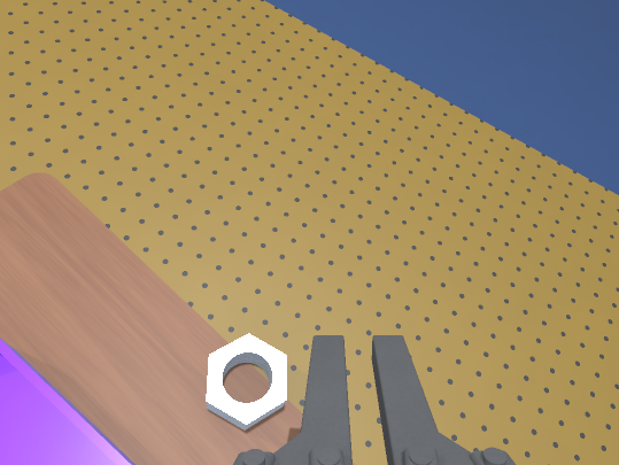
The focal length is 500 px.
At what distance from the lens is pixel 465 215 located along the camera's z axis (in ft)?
1.12

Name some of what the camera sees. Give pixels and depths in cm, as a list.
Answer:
- nut (258,357): 25.6 cm

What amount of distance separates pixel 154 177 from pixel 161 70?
0.298ft

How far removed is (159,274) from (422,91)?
244mm

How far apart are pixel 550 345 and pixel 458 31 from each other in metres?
1.41

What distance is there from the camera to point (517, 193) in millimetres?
357

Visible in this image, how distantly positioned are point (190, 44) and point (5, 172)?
0.16m

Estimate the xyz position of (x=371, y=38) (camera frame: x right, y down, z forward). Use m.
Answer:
(0.177, -0.552, 1.423)

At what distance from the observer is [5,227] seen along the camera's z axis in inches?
11.21

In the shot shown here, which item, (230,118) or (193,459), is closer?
(193,459)

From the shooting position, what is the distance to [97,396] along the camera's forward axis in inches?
9.84

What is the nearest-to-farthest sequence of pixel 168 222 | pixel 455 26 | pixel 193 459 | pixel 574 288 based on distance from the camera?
1. pixel 193 459
2. pixel 168 222
3. pixel 574 288
4. pixel 455 26

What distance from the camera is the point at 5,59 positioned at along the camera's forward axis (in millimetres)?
342

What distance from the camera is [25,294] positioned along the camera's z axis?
10.58 inches

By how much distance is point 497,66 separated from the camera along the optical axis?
1456 mm

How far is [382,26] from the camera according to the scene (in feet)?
4.77

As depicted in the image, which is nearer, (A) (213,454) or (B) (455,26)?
(A) (213,454)

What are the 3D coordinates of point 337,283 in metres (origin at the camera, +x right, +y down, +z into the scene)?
(0.017, 0.031, 0.300)
